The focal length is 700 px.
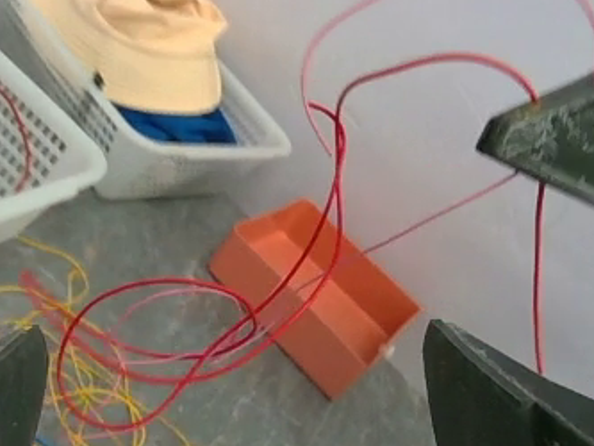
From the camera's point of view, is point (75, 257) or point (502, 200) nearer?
point (75, 257)

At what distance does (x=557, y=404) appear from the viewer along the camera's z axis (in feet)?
0.325

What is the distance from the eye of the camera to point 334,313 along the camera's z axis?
817 millimetres

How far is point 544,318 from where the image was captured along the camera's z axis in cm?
77.3

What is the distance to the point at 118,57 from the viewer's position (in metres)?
0.713

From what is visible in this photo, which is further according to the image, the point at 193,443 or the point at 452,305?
the point at 452,305

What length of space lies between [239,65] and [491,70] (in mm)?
312

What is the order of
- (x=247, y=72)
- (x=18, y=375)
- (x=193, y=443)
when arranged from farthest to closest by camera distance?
(x=247, y=72) > (x=193, y=443) > (x=18, y=375)

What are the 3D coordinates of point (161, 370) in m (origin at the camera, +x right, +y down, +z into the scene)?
(-0.116, 0.126, 0.584)

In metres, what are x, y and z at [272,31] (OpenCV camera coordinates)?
(-0.032, -0.234, 0.867)

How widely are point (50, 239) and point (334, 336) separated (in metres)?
0.282

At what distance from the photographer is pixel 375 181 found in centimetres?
83.8

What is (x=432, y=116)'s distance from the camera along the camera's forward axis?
0.794 m

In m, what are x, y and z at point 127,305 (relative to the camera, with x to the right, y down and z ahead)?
(-0.153, 0.075, 0.618)

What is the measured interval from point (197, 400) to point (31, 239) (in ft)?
0.670

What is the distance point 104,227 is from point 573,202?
1.570 ft

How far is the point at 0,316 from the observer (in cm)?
52.1

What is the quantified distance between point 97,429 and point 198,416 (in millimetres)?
98

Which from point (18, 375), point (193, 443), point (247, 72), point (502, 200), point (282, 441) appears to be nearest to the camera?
point (18, 375)

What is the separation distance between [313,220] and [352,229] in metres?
0.049

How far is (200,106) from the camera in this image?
77.9 centimetres

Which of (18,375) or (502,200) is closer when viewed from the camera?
(18,375)

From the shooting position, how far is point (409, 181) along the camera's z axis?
0.819m
